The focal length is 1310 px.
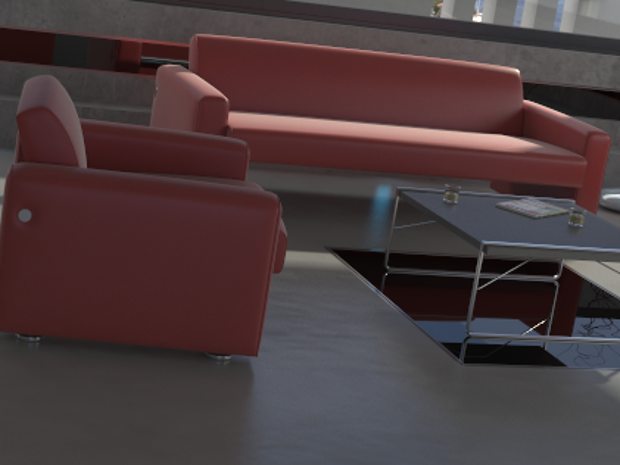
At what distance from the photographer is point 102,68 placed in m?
8.43

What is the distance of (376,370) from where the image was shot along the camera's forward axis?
5.27m

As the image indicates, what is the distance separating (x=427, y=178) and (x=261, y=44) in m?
1.77

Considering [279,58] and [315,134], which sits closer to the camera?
[315,134]

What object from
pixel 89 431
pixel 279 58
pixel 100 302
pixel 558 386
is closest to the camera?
pixel 89 431

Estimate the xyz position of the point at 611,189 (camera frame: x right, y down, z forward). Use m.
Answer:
(2.06, -0.31, 9.12)

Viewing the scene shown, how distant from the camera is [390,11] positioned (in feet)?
30.1

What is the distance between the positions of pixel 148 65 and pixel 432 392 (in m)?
4.10

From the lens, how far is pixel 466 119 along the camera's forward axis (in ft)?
27.6

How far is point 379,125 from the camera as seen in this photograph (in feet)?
25.9

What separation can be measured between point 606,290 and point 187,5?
336cm

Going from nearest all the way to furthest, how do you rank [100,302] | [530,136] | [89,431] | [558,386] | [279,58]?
[89,431]
[100,302]
[558,386]
[279,58]
[530,136]

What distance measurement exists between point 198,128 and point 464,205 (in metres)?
1.54

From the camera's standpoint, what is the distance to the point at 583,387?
5475 mm

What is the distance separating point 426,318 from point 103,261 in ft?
5.86

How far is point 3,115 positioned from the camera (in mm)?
7986

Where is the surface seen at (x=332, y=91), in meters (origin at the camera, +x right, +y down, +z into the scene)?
(0.14, -0.87, 8.08)

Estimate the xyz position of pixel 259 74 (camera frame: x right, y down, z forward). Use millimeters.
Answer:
(-305, -964, 7909)

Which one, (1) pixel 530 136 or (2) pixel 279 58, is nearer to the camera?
(2) pixel 279 58

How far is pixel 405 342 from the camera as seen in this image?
5662 millimetres

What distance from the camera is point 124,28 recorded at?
8404 mm

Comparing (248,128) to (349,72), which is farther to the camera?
(349,72)

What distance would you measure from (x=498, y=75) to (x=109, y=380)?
458cm
